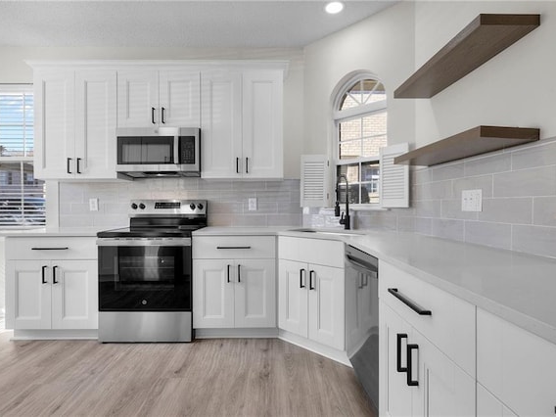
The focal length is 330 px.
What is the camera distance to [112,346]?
2703mm

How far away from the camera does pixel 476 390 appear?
813 mm

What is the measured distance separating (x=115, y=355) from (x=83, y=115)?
2112 mm

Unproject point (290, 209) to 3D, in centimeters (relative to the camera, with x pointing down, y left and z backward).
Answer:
(1, -12, -342)

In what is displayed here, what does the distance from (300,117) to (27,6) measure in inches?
98.6

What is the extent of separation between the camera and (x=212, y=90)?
305 centimetres

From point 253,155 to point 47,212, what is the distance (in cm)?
221

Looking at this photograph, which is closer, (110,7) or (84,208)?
(110,7)

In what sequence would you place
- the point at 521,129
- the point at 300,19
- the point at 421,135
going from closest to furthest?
1. the point at 521,129
2. the point at 421,135
3. the point at 300,19

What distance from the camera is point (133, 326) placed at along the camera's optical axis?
275 centimetres

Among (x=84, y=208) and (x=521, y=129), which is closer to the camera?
(x=521, y=129)

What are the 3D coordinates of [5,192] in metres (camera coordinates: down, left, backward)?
(-0.17, 2.85, -3.48)

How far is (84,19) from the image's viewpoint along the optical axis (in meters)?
2.92

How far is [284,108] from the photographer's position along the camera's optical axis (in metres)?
3.46

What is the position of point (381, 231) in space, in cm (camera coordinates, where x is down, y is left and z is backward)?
(19, -85, -275)

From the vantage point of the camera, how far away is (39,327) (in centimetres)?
278

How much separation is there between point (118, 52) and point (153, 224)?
181cm

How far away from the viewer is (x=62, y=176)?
307cm

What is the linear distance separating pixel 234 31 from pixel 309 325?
2697mm

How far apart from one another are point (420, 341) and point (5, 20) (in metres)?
4.02

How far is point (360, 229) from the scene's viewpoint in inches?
117

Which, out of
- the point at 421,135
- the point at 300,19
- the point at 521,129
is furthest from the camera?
the point at 300,19
